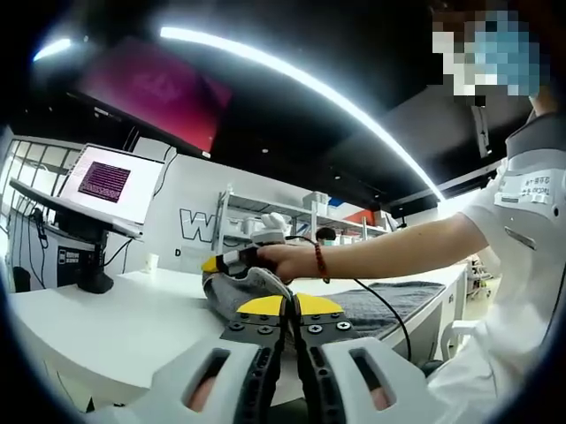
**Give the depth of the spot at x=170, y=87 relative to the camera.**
~17.4 inches

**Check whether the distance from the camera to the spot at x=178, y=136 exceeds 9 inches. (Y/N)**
Y

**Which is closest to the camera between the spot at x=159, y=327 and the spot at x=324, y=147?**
The spot at x=159, y=327

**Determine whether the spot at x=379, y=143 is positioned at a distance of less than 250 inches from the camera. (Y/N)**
Y

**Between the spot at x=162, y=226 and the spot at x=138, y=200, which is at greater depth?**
The spot at x=162, y=226

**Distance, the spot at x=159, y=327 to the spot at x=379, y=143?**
~144.3 inches

